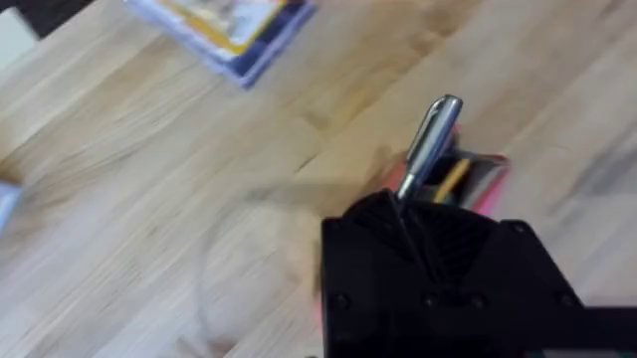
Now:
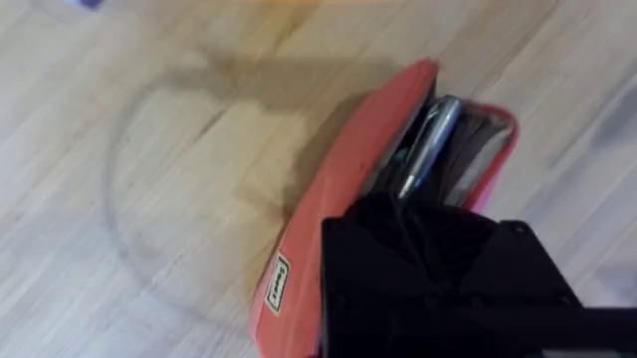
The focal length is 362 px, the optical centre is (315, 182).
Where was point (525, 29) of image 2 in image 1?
[526, 114]
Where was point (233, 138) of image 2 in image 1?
[319, 169]
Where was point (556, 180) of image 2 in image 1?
[559, 222]
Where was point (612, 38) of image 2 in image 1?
[594, 123]
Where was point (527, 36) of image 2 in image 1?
[527, 118]
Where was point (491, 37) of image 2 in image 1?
[501, 117]
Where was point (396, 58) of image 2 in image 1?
hidden
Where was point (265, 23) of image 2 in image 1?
[347, 101]
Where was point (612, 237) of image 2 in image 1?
[614, 274]
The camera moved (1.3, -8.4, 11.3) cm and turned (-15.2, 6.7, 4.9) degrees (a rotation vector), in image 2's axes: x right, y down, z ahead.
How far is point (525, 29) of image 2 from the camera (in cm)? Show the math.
Match in image 1: (526, 114)
Lens distortion: small
Without the rotation = (526, 114) rotated by (15.2, -6.7, -4.9) degrees = (478, -3)
Parallax in x = 478 - 525 = -47 px
Pixels from centre = 478 - 315 = 163 px
Depth = (focal length × move right - pixels from centre × move ahead) / parallax = (362 × 1.3 - 163 × 11.3) / (-47) = (470.6 - 1841.9) / (-47) = -1371.3 / (-47) = 29.2 cm
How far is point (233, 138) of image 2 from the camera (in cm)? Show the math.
Match in image 1: (319, 169)
Lens distortion: small
Without the rotation = (319, 169) rotated by (15.2, -6.7, -4.9) degrees = (270, 71)
Parallax in y = 71 - 138 = -67 px
Pixels from centre = 71 - 182 = -111 px
Depth = (focal length × move down - pixels from centre × move ahead) / parallax = (362 × (-8.4) - (-111) × 11.3) / (-67) = (-3040.8 - (-1254.3)) / (-67) = -1786.5 / (-67) = 26.7 cm
